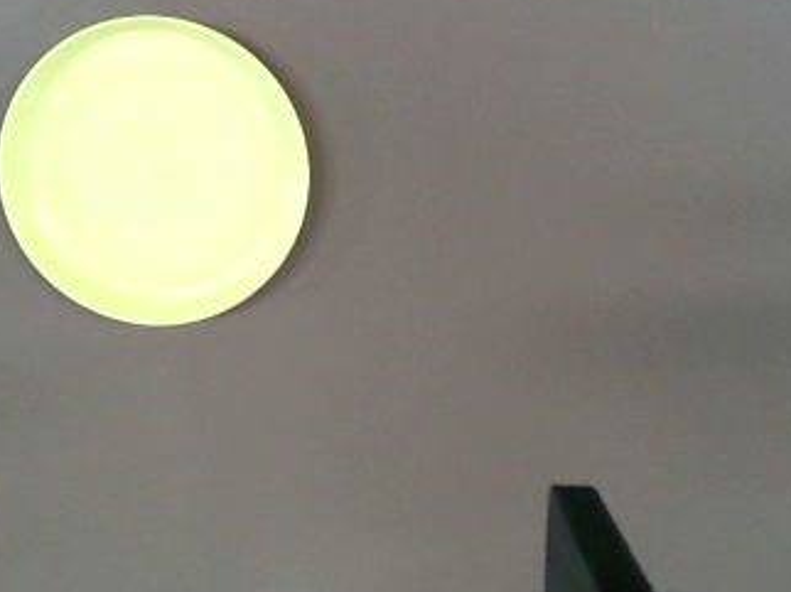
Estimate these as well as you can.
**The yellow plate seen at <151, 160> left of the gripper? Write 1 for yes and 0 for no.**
1

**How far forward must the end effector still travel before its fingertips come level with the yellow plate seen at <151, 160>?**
40.6 cm

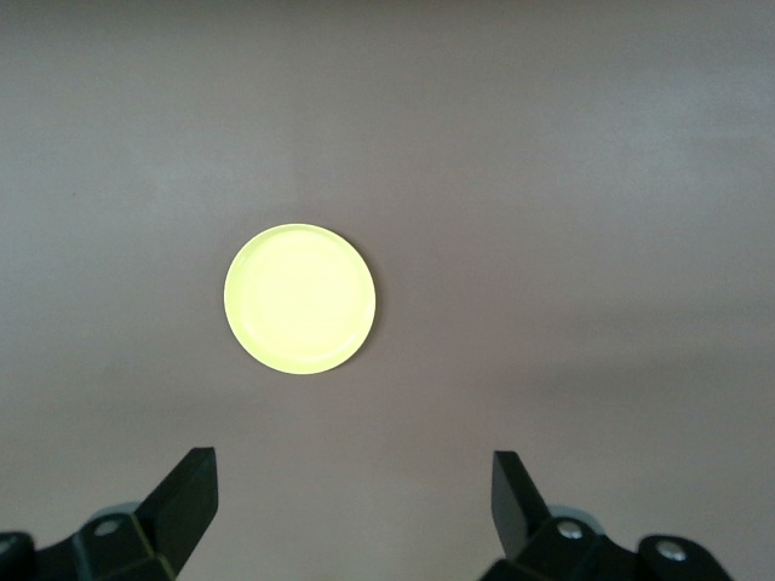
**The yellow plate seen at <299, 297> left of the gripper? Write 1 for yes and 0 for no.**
1

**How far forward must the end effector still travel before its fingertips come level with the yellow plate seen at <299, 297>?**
41.4 cm

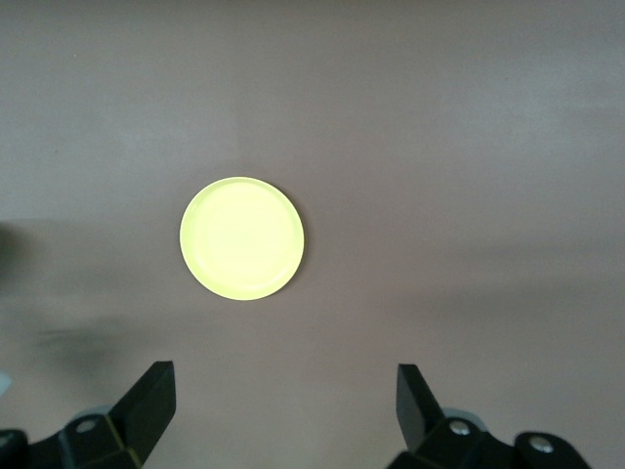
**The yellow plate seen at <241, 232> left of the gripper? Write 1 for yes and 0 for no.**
1

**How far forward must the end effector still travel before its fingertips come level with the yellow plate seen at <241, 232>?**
40.5 cm

